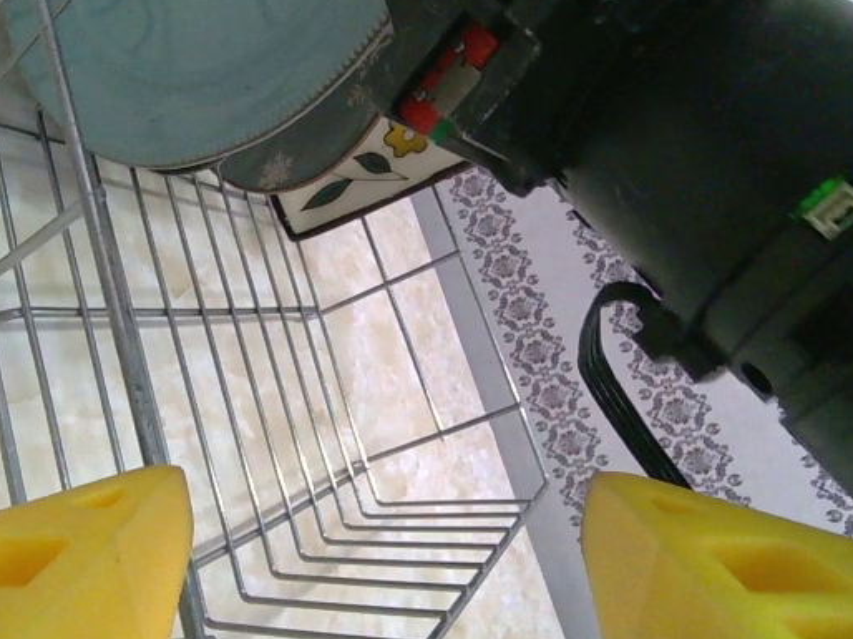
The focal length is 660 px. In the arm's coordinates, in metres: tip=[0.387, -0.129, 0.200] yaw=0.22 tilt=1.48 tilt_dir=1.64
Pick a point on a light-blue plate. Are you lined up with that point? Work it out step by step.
Light-blue plate: at (194, 9)
Where the gripper would land if it went straight down: left of the image
Gap right in the image ≈ -0.050 m (as if seen from straight overhead; perspective puts the point's pixel right of the landing spot)
Gap up in the image ≈ 0.205 m
Image right, in the arm's axes = (cos(yaw), sin(yaw)) = (cos(0.22), sin(0.22)) = (0.976, 0.218)
Image up, in the arm's axes = (-sin(yaw), cos(yaw)) = (-0.218, 0.976)
Move = gap right × image right + gap up × image up = -0.050 × (0.976, 0.218) + 0.205 × (-0.218, 0.976) = (-0.093, 0.189) m
Target = tip + move = (0.387, -0.129) + (-0.093, 0.189) = (0.294, 0.060) m
Distance to move = √((-0.093)² + 0.189²) = 0.211 m
Lined up (within 0.02 m)? 0.211 ≥ 0.02, so no
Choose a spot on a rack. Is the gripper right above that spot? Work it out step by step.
Rack: at (244, 341)
Where the gripper would land if it went straight down: left of the image
Gap right in the image ≈ 0.125 m
Gap up in the image ≈ 0.242 m
Image right, in the arm's axes = (cos(yaw), sin(yaw)) = (cos(0.22), sin(0.22)) = (0.976, 0.218)
Image up, in the arm's axes = (-sin(yaw), cos(yaw)) = (-0.218, 0.976)
Move = gap right × image right + gap up × image up = 0.125 × (0.976, 0.218) + 0.242 × (-0.218, 0.976) = (0.069, 0.263) m
Target = tip + move = (0.387, -0.129) + (0.069, 0.263) = (0.456, 0.134) m
Distance to move = √(0.069² + 0.263²) = 0.272 m
Lined up (within 0.02 m)? 0.272 ≥ 0.02, so no
